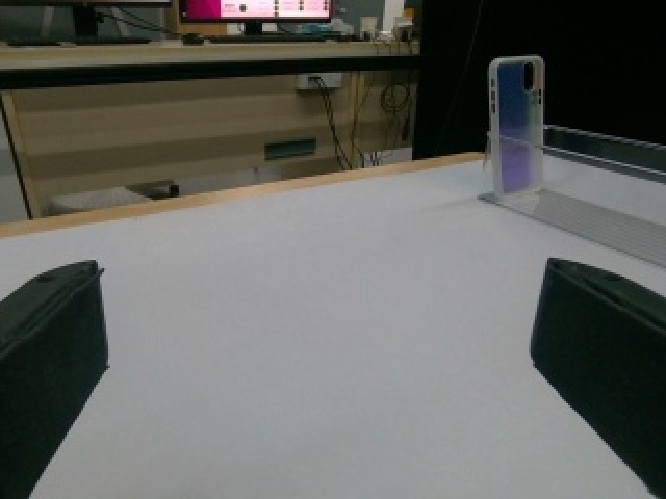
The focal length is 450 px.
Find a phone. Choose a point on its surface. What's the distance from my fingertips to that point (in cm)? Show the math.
Where the fingertips would meet: at (308, 279), depth: about 11.4 cm
Phone: at (515, 71), depth: about 47.2 cm
Ahead = object depth - fingertip depth = 47.2 - 11.4 = 35.8 cm
Right of the fingertips: about 24.8 cm
Down from the fingertips: about -19.5 cm
Distance = sqrt(ahead^2 + right^2 + down^2) = sqrt(35.8^2 + 24.8^2 + (-19.5)^2) = 47.7 cm
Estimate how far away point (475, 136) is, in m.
1.42
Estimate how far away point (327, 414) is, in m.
0.23
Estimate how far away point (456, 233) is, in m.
0.42
